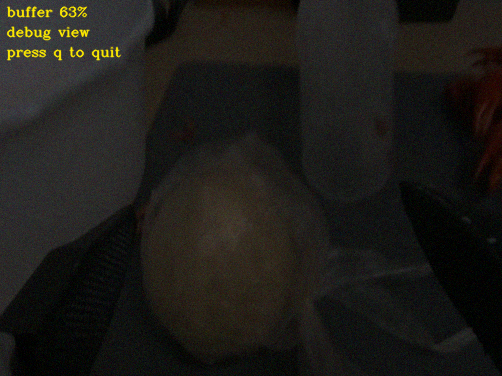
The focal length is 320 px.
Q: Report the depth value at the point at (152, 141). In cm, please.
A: 29.6
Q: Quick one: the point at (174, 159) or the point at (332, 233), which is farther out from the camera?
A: point at (174, 159)
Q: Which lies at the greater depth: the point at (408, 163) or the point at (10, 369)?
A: point at (408, 163)
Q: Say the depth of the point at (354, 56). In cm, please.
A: 24.2
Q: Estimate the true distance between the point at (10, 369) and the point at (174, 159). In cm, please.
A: 22.2
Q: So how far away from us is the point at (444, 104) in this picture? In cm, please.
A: 33.1
